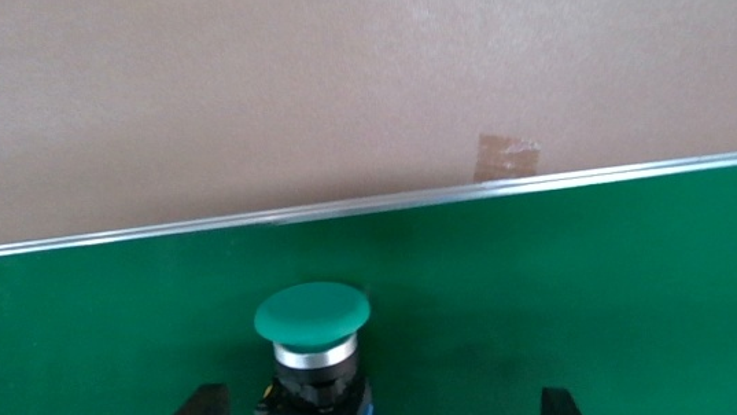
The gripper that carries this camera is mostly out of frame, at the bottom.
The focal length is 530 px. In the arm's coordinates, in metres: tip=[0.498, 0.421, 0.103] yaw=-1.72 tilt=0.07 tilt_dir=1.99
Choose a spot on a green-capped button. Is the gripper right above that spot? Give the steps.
Green-capped button: at (314, 397)
Going straight down, the gripper lands at: (401, 351)
Gap right in the picture ≈ -0.027 m
Gap up in the picture ≈ -0.006 m
Picture right, in the arm's axes = (cos(yaw), sin(yaw)) = (cos(-1.72), sin(-1.72)) = (-0.149, -0.989)
Picture up, in the arm's axes = (-sin(yaw), cos(yaw)) = (0.989, -0.149)
Move = gap right × picture right + gap up × picture up = -0.027 × (-0.149, -0.989) + (-0.006) × (0.989, -0.149) = (-0.002, 0.028) m
Target = tip + move = (0.498, 0.421) + (-0.002, 0.028) = (0.496, 0.449) m
Length of the move = √((-0.002)² + 0.028²) = 0.028 m
Lined up (within 0.02 m)? 0.028 ≥ 0.02, so no
